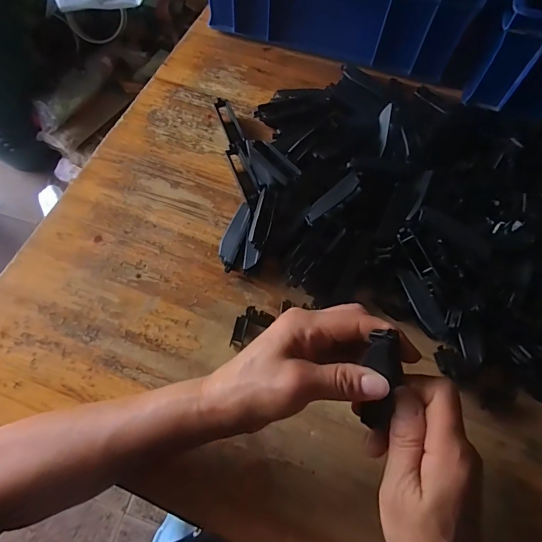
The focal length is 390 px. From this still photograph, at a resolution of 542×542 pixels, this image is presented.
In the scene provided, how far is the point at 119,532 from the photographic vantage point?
0.921m

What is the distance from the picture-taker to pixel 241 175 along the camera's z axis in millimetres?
409

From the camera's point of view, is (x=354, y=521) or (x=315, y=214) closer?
(x=354, y=521)

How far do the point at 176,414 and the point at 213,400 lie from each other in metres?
0.026

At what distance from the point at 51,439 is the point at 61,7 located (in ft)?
3.878

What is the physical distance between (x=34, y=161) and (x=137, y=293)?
120.6 centimetres

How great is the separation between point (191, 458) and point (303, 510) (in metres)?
0.090

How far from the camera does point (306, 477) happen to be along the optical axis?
0.317m

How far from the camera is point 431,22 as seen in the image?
421 millimetres

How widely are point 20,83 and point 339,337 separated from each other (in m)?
1.309

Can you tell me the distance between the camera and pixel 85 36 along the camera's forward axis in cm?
110.9

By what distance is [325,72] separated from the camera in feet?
1.613

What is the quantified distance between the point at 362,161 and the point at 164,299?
238 millimetres

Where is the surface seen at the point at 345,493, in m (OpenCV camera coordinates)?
(0.054, 0.161, 0.313)

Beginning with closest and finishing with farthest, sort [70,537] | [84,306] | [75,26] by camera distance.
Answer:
[84,306]
[70,537]
[75,26]

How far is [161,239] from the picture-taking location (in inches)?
15.33

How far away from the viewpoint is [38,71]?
1133 millimetres

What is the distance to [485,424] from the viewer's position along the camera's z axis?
0.336 metres

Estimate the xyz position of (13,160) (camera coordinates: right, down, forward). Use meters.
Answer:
(-0.854, -0.368, 1.229)

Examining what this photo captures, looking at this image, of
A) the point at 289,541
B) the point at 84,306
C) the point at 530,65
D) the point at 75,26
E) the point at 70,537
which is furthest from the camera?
the point at 75,26

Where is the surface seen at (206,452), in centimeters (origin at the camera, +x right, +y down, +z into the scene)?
(-5.0, 13.5, 31.4)

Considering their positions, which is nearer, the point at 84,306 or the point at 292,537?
the point at 292,537

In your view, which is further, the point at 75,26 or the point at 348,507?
the point at 75,26
